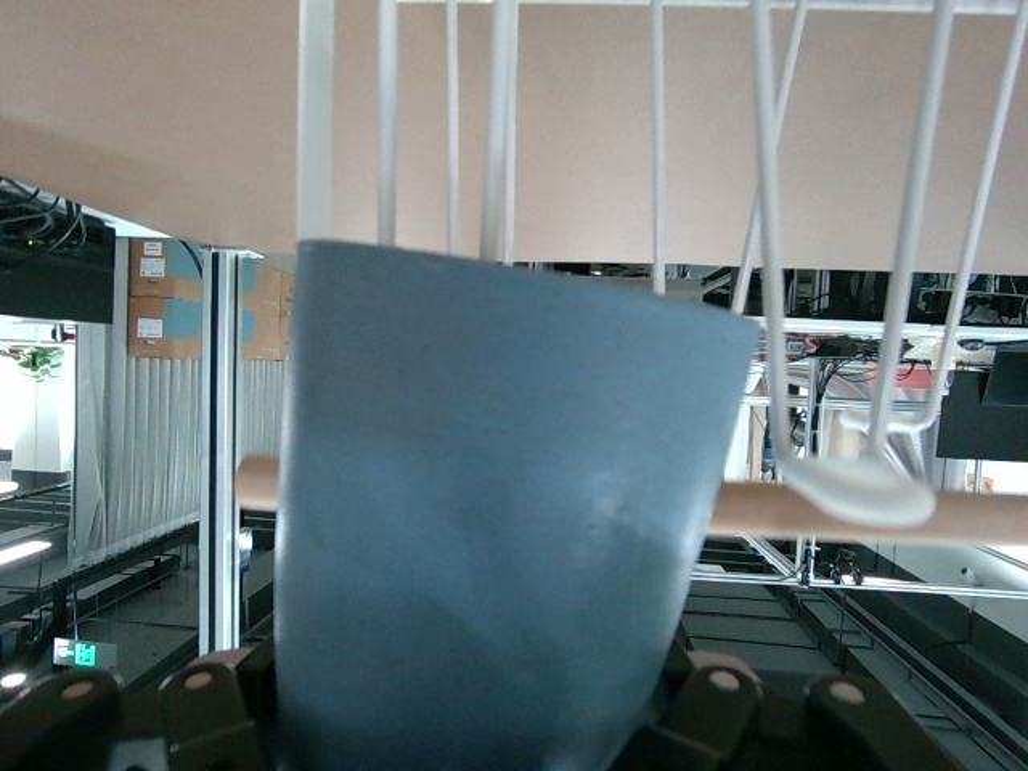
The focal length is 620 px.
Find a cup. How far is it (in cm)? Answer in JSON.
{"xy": [500, 514], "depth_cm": 8.2}
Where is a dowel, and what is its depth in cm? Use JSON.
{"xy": [946, 514], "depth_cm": 14.1}
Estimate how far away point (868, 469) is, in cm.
11.3
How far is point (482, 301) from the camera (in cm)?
7.5
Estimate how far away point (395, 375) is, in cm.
7.9
